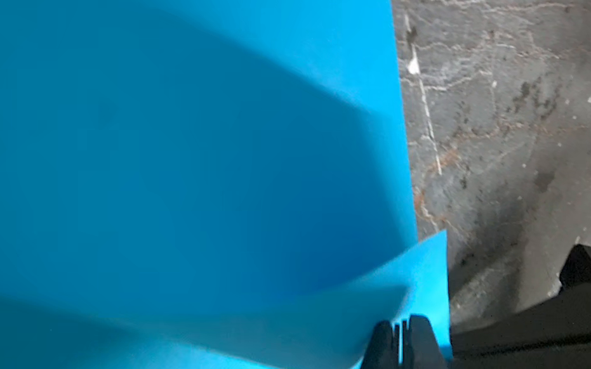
Query: how far away is point (471, 136) from the camera in this shot
I need it in cm. Leave out the unit.
Result: 12.5
Query: Not the pixel distance, the real one: how far is point (502, 106) from point (518, 125) (cm)? Leave out the unit.
Result: 1.4
Query: Which is closer to where the photo was taken from, point (567, 121) or point (485, 71)?
Result: point (485, 71)
Query: Work out how far point (518, 125) is from the camera's viewpoint. I need it in cm. Leave out the unit.
Result: 13.5
